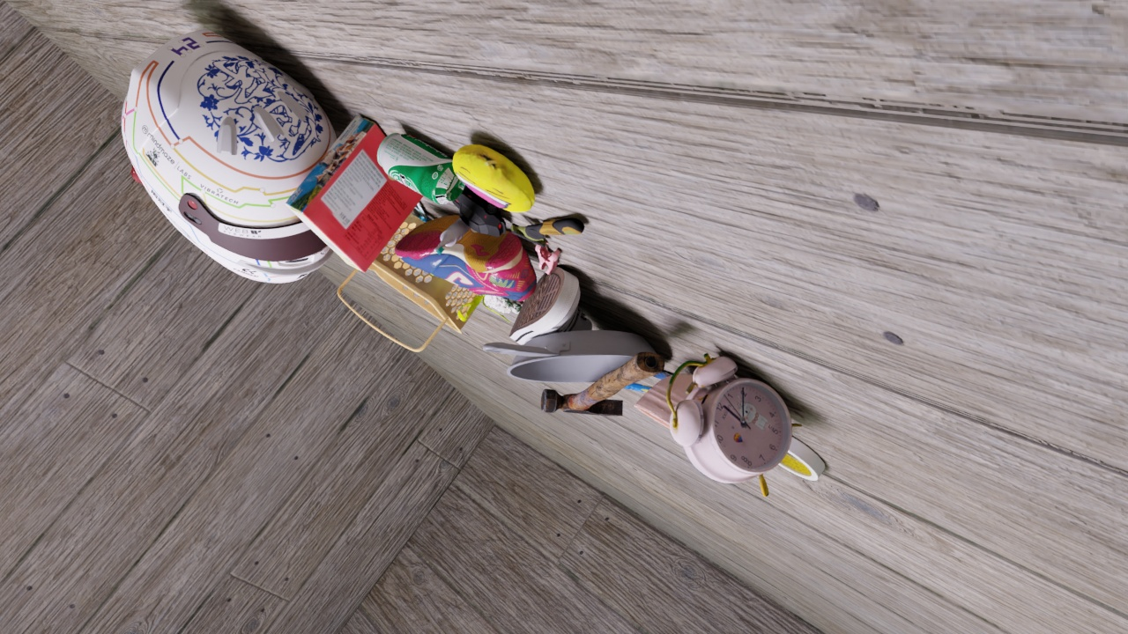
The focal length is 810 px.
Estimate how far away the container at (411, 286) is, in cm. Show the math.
Opposite edges: (381, 250), (461, 332)
Physical span parallel to the image plane ≈ 16.9 cm
Apparent span = √((461 − 381)² + (332 − 250)²) = 115 px
Distance from the camera = focal length × physical span ÷ apparent span = 810 × 16.9 ÷ 115 = 119.0 cm
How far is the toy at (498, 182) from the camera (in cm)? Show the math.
Opposite edges: (455, 151), (534, 203)
Physical span parallel to the image plane ≈ 9.5 cm
Apparent span = √((534 − 455)² + (203 − 151)²) = 95 px
Distance from the camera = focal length × physical span ÷ apparent span = 810 × 9.5 ÷ 95 = 81.0 cm
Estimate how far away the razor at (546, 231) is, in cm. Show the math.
Opposite edges: (515, 234), (584, 224)
Physical span parallel to the image plane ≈ 7.5 cm
Apparent span = √((584 − 515)² + (234 − 224)²) = 70 px
Distance from the camera = focal length × physical span ÷ apparent span = 810 × 7.5 ÷ 70 = 86.8 cm
